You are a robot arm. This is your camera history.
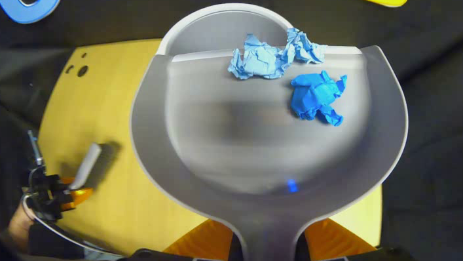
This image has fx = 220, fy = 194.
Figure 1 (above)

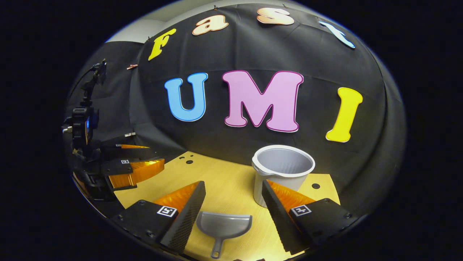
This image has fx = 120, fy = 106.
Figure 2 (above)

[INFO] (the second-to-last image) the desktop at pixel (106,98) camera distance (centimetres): 53.6
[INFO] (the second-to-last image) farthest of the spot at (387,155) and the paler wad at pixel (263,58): paler wad at pixel (263,58)
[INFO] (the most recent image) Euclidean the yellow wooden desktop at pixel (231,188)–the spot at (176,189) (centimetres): 28.0
